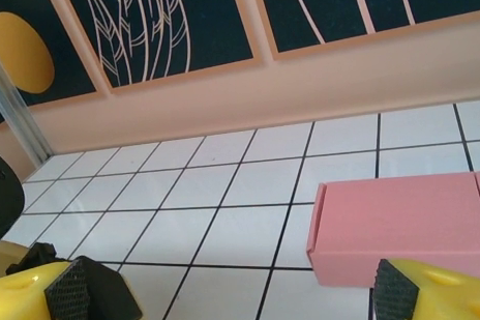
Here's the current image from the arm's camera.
Q: What distance is the pink folded box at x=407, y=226 from the camera at?
A: About 0.357 m.
Q: Is the pink folded box sitting left or right of the fingertips?
A: Right.
